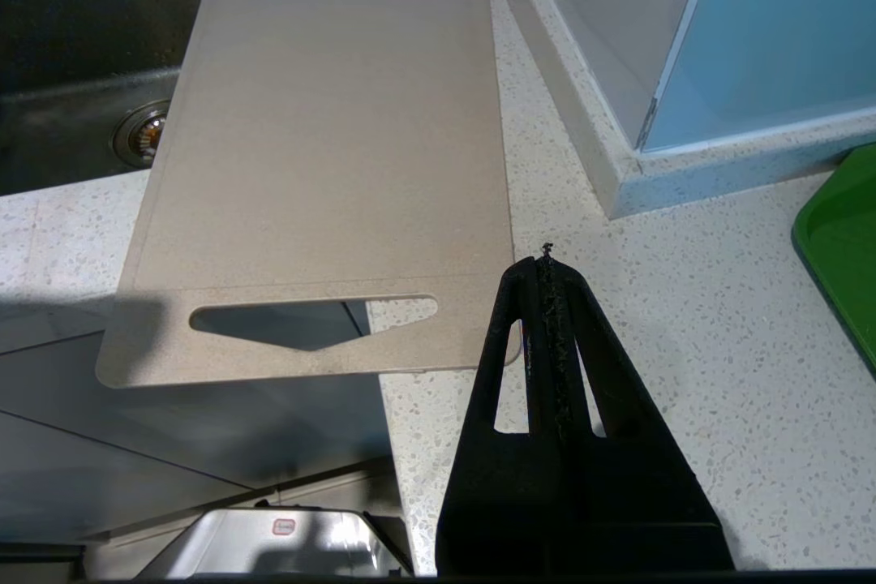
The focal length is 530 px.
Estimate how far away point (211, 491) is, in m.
0.897
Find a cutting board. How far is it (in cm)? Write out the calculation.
Position in the image: (328, 178)
Edge pixels: (145, 193), (507, 193)
Span in the image = 507 - 145 = 362 px
Physical span ~ 25.7 cm
Depth = focal length * physical span / span in the image = 530 * 25.7 / 362 = 37.6 cm
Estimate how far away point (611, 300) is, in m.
0.336
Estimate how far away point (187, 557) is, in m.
0.808
